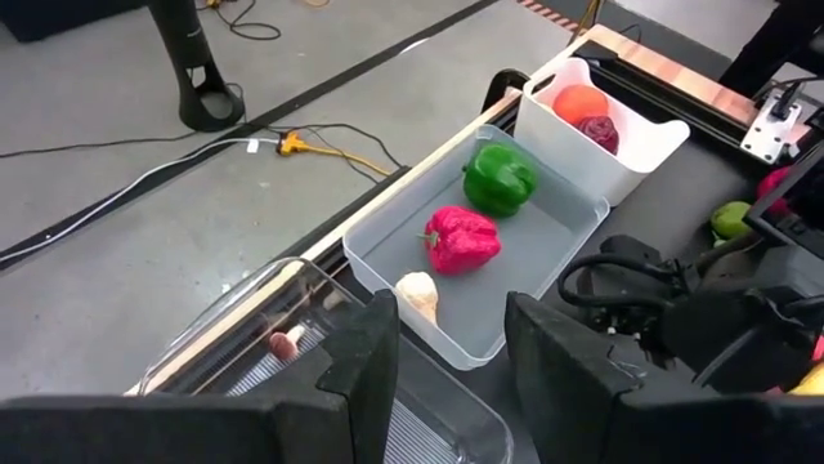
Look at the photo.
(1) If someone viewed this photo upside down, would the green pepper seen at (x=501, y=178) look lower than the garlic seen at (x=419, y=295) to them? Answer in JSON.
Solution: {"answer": "yes"}
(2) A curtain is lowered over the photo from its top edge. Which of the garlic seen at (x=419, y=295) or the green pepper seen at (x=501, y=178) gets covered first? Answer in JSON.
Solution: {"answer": "the green pepper"}
